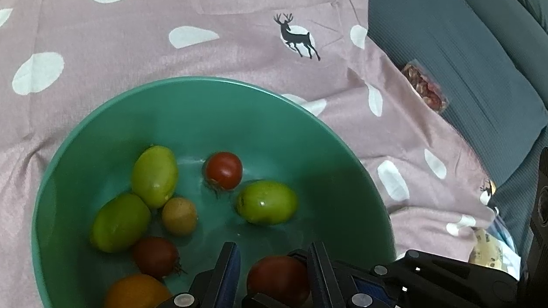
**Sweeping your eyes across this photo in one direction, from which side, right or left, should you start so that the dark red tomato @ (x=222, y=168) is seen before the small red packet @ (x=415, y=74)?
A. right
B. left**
B

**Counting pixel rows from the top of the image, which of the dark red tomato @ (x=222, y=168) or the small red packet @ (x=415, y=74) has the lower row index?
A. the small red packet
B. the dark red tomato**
A

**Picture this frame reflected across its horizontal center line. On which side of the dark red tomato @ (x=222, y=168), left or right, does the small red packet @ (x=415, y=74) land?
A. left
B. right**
B

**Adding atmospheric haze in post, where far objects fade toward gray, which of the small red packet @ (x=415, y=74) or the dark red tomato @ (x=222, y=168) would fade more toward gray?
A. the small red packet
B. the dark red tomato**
A

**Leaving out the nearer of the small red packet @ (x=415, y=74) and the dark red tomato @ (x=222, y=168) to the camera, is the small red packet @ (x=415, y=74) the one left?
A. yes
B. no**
A

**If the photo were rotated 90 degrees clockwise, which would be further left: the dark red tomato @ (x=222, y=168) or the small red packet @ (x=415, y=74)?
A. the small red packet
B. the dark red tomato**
B

